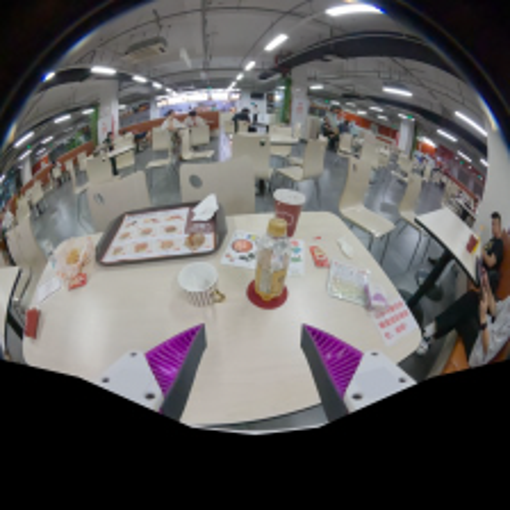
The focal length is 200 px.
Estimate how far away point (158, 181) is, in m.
3.060
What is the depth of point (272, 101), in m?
5.773
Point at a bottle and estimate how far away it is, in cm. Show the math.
Position in the image: (274, 249)
Edge pixels: (259, 258), (288, 260)
Apparent size = √((288 - 259)² + (260 - 258)²) = 29 px
Physical size ≈ 5.2 cm
Depth = focal length · physical size / apparent size = 200 · 5.2 / 29 = 35.9 cm
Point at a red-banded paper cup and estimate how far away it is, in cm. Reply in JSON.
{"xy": [290, 203], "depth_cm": 50.7}
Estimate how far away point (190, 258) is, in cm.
50.2
